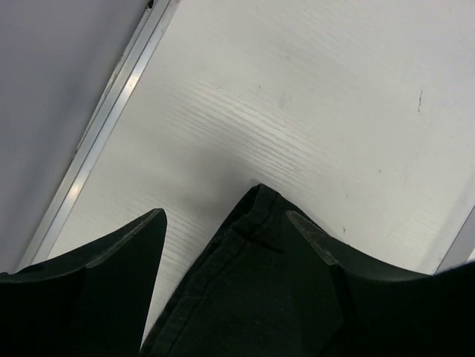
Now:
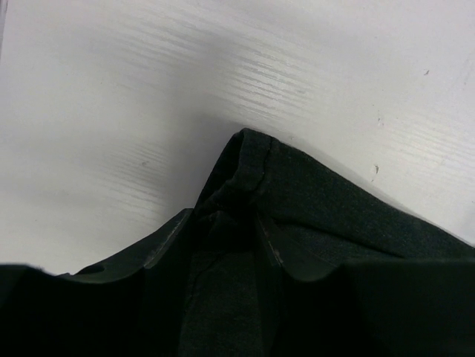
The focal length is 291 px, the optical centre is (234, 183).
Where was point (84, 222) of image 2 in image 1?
hidden
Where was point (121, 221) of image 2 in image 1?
hidden
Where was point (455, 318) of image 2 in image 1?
on the gripper
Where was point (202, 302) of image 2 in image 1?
[205, 309]
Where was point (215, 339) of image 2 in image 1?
[209, 343]
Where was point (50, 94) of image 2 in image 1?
[140, 145]
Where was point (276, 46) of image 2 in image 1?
[284, 140]
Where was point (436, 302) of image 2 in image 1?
on the gripper
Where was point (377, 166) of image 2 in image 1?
[344, 228]
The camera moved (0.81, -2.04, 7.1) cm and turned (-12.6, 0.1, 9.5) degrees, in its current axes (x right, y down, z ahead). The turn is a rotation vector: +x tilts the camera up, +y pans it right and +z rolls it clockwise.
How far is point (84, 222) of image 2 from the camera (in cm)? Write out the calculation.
Match in image 1: hidden, so can't triangulate
Depth by eye ≈ 15.5 cm
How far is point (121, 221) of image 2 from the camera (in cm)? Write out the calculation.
Match in image 1: hidden, so can't triangulate
Depth by eye ≈ 15.7 cm
